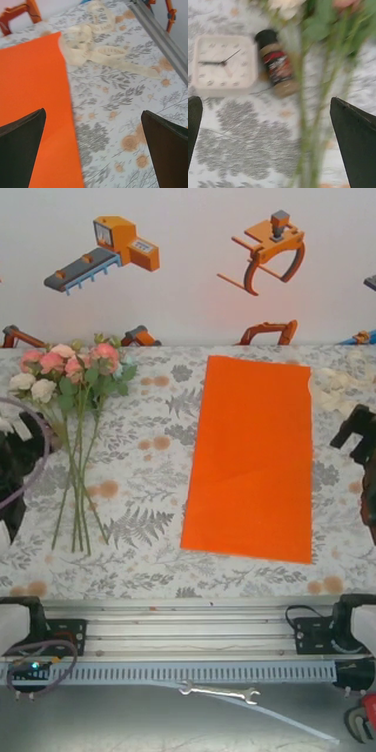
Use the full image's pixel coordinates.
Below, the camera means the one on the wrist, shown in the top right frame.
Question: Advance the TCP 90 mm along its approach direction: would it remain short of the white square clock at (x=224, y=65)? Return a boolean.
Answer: true

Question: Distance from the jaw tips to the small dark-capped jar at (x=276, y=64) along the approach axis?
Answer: 127 mm

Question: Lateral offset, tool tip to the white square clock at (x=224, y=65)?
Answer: 59 mm to the left

